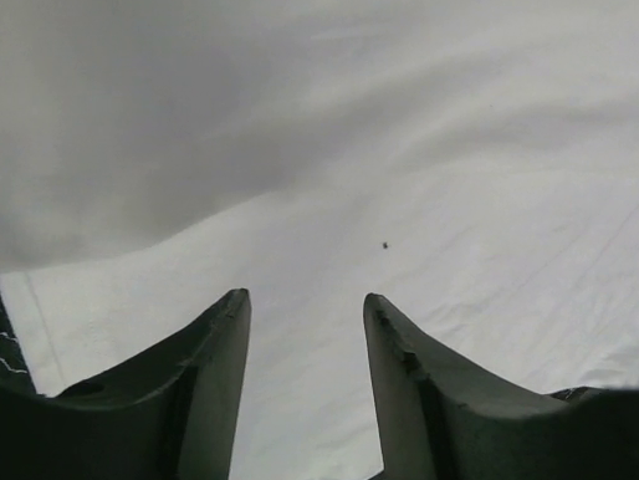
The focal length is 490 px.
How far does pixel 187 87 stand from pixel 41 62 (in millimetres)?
38

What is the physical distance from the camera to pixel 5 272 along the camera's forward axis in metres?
0.154

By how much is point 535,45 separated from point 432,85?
0.047m

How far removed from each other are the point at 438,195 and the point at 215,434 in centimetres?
15.0

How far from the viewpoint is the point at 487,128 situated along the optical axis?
0.627 ft

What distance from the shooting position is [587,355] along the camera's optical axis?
38.7cm

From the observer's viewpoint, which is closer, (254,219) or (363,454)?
(254,219)

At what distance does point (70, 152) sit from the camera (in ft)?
0.462

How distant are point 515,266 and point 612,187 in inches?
2.62

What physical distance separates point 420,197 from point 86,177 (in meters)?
0.131

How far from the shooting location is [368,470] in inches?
13.56

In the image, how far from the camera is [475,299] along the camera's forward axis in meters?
0.273

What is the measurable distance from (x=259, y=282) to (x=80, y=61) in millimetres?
106

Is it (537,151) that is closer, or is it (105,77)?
(105,77)

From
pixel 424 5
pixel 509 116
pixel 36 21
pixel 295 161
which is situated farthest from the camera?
pixel 509 116

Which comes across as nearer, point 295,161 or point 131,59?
point 131,59

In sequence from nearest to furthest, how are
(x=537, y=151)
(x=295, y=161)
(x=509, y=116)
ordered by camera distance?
(x=295, y=161), (x=509, y=116), (x=537, y=151)

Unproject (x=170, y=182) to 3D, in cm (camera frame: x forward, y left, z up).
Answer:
(15.9, 4.9, 1.9)

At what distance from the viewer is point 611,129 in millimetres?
225

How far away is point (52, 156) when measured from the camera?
0.457 ft

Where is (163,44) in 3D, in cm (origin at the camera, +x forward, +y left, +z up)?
(12.9, 4.2, 5.3)

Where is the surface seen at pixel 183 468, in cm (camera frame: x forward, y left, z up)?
(7.2, 2.0, -3.4)

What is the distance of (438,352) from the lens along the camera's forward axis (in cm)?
9.7
